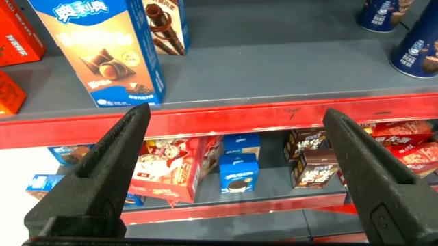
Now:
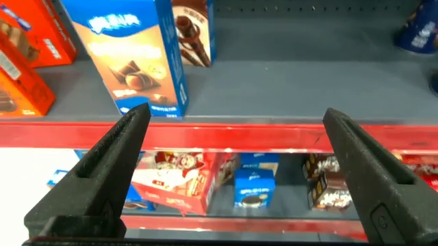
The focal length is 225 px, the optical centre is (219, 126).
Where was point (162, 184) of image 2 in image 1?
[147, 175]
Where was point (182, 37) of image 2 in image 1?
[153, 25]
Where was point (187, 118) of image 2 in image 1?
[165, 105]
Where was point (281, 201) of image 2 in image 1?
[265, 182]
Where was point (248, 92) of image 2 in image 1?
[224, 76]
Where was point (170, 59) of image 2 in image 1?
[143, 45]
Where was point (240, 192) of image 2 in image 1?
[226, 177]
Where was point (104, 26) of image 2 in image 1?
[70, 15]
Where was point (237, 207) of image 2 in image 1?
[224, 193]
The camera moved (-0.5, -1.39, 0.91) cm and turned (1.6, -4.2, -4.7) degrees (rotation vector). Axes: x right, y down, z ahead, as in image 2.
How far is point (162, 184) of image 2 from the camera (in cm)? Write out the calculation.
Match in image 1: (147, 175)
Lens distortion: small
Corrected for the turn = (147, 175) rotated by (-1.6, 4.2, 4.7) degrees = (160, 175)
Disparity in y = 175 − 184 = -9 px, too small to triangulate
Depth ≈ 44.0 cm
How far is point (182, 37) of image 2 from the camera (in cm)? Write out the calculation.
Match in image 1: (153, 25)
Lens distortion: small
Corrected for the turn = (153, 25) rotated by (-1.6, 4.2, 4.7) degrees = (179, 30)
Disparity in y = 30 − 37 = -7 px, too small to triangulate
Depth ≈ 34.3 cm
